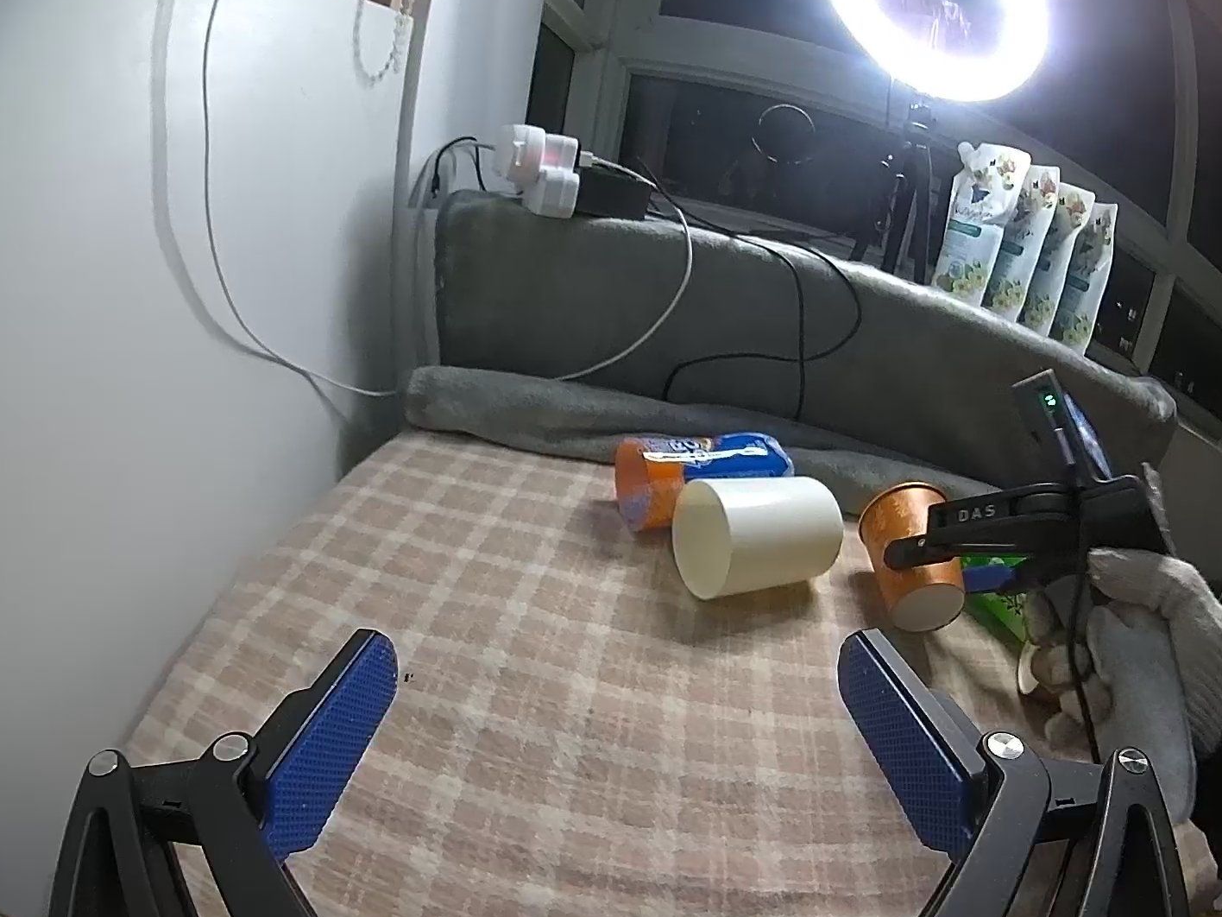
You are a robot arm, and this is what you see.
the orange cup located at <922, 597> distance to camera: 28.5 cm.
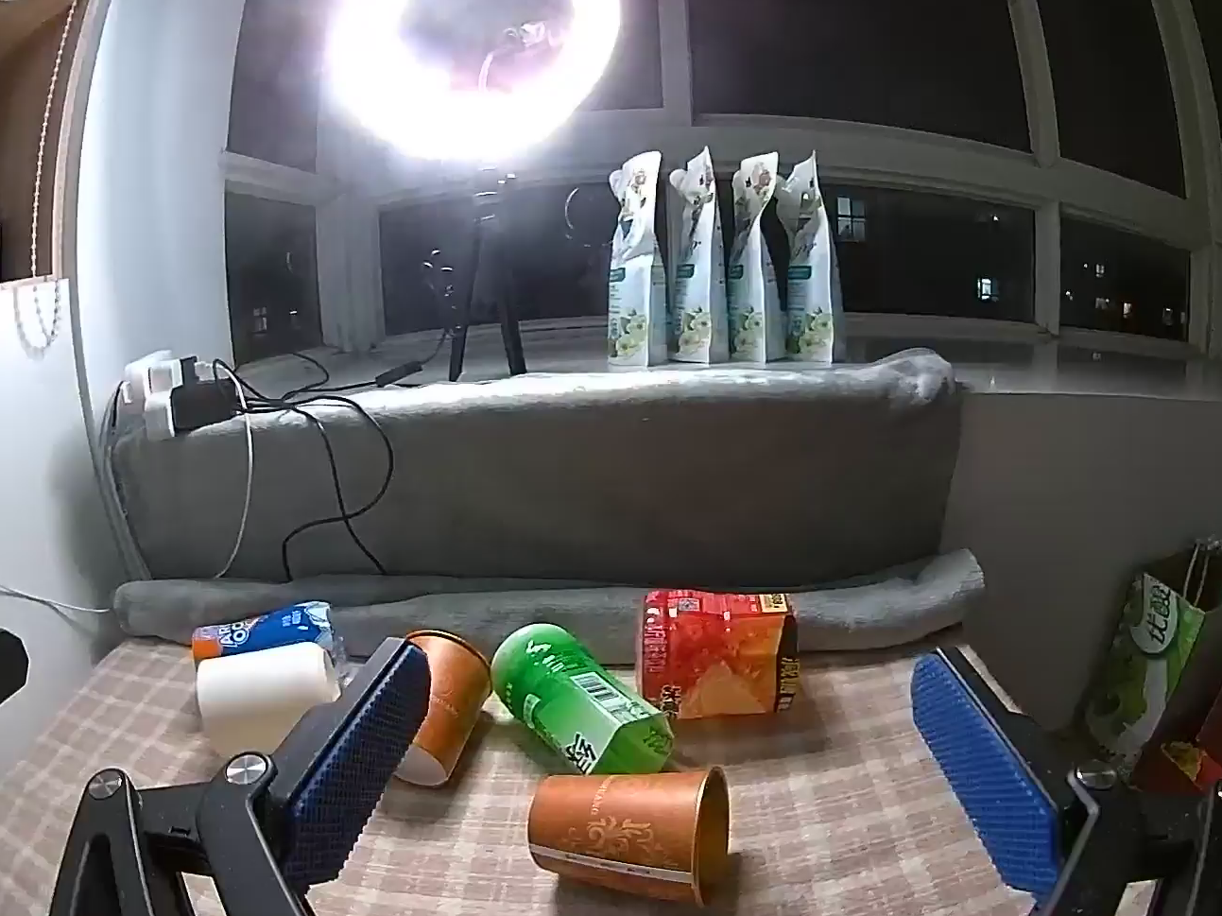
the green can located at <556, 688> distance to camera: 31.8 cm.
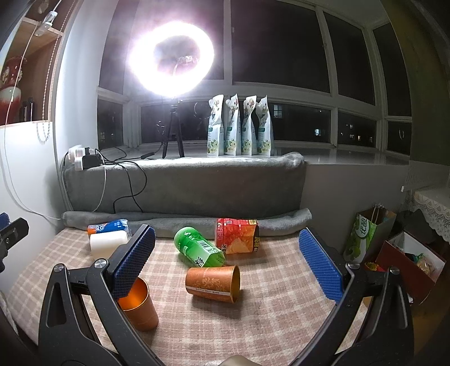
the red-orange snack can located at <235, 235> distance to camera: 35.7 cm.
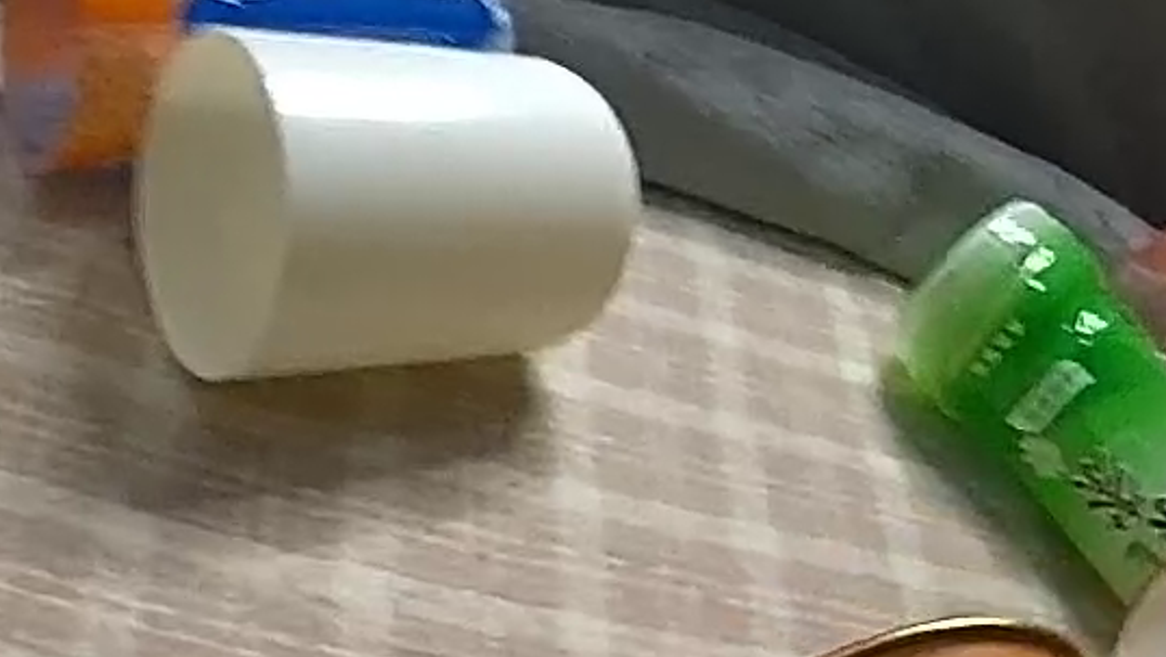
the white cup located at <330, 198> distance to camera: 25.1 cm.
